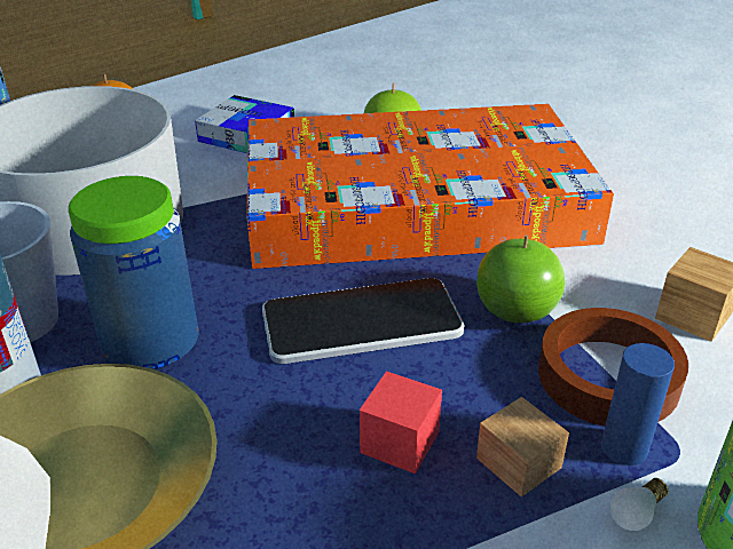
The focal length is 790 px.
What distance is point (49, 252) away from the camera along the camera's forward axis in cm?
56.9

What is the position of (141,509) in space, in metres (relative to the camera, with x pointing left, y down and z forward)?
(0.131, 0.137, 0.461)

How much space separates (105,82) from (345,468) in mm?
539

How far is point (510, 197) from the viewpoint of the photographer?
0.652 metres

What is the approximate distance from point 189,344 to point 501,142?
34.6 centimetres

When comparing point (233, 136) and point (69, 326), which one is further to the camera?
point (233, 136)

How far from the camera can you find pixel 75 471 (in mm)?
483

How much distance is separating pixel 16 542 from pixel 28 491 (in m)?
0.024

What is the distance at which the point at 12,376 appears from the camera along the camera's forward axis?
511 millimetres

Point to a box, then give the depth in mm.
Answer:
[234, 121], 832 mm

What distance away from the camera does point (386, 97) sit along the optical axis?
0.806 m

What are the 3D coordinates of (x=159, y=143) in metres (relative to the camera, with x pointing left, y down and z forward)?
(0.169, -0.107, 0.650)

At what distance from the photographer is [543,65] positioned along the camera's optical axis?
1.023 metres

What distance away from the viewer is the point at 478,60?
104.0cm

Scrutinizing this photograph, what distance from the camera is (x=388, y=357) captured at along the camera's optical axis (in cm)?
57.2

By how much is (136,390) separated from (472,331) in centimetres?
24.4

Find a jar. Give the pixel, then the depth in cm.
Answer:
[134,270], 50.5 cm

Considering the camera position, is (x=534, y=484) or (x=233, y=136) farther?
(x=233, y=136)

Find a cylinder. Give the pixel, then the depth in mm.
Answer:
[637,403], 460 mm
